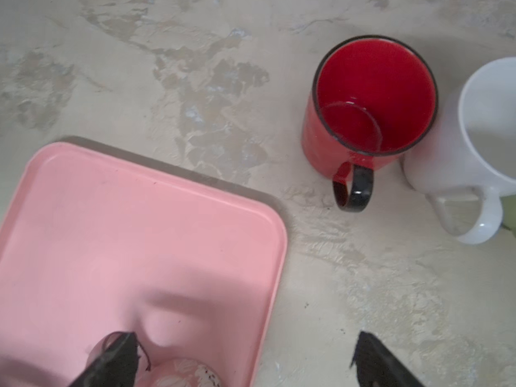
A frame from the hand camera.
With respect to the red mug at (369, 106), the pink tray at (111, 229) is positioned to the left in the frame.
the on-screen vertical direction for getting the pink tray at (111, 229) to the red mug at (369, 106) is up
